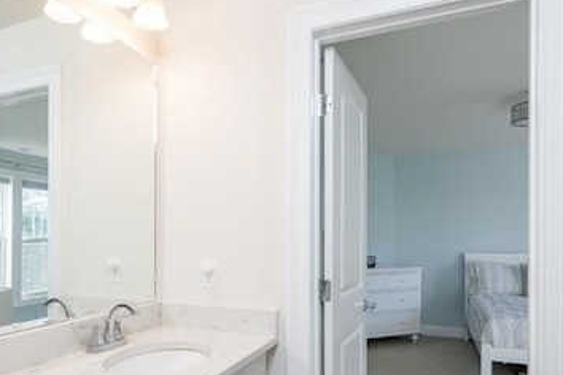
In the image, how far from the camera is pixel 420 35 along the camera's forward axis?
8.82ft

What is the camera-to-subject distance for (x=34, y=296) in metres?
1.34

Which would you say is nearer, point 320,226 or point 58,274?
point 58,274

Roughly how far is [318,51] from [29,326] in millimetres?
1408

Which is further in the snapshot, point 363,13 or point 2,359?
point 363,13

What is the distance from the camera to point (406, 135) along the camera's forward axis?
16.2ft

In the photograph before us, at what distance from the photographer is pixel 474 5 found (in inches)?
61.6

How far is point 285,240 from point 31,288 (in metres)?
0.91

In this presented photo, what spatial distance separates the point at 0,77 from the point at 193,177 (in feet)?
2.52

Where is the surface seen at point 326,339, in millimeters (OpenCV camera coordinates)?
(174, 602, 1672)

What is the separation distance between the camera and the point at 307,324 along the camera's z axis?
62.5 inches

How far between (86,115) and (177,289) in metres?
0.80

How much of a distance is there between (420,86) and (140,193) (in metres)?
2.47

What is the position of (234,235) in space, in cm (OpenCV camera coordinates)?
(-20, 20, 173)

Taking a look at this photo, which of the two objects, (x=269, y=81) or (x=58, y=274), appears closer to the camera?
(x=58, y=274)

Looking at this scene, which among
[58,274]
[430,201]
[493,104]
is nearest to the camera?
[58,274]

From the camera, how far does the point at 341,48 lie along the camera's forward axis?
2.76 metres

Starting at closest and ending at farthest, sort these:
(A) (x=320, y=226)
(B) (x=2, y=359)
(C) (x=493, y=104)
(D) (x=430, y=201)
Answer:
(B) (x=2, y=359)
(A) (x=320, y=226)
(C) (x=493, y=104)
(D) (x=430, y=201)

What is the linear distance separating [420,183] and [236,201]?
450 cm

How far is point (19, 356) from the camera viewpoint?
3.80 feet

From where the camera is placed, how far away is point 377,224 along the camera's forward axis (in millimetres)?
5797

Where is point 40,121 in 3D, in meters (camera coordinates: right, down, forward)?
(-0.84, -0.23, 1.46)

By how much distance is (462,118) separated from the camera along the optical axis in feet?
14.3
